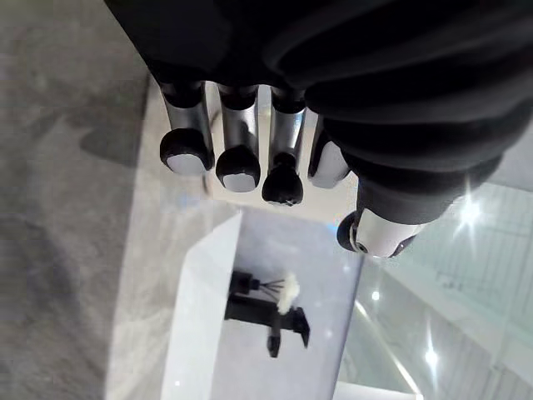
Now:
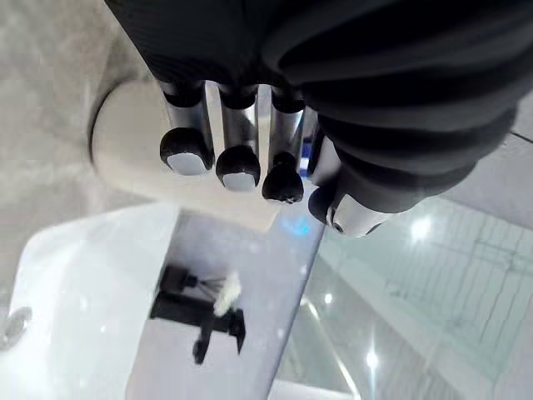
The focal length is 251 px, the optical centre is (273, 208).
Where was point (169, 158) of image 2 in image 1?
on the gripper
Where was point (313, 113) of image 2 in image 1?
on the gripper
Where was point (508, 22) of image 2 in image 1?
on the gripper
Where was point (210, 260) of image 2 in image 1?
[268, 261]
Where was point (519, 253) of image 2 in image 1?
out of view
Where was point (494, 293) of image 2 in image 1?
out of view
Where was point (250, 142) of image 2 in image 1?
on the gripper
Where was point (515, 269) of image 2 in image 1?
out of view
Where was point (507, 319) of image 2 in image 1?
out of view
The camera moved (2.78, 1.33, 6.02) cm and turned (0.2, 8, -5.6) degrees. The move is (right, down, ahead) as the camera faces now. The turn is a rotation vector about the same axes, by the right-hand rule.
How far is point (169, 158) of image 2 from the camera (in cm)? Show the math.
Same point in image 1: it moves with the camera, so can't triangulate
Depth by eye ≈ 9.7 cm
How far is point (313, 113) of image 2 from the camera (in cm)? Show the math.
Same point in image 1: it moves with the camera, so can't triangulate
Depth by eye ≈ 10.9 cm
